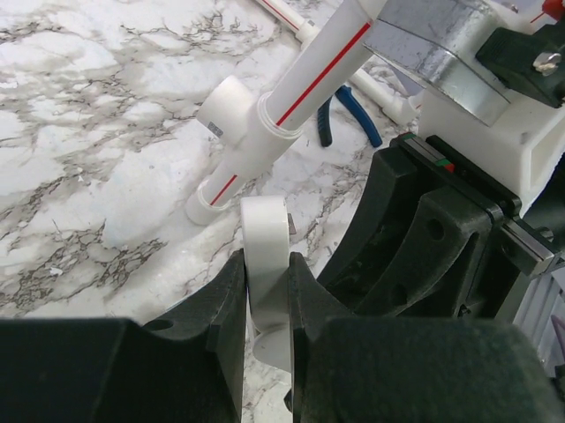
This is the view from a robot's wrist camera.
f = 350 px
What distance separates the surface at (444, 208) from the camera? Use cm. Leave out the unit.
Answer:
11.6
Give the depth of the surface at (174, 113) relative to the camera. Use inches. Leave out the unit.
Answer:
15.3
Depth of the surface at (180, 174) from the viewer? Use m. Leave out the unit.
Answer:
0.367
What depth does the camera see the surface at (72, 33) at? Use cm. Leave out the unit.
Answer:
36.3
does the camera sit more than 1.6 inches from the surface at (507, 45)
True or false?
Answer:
True
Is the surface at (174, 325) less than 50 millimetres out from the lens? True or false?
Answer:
False
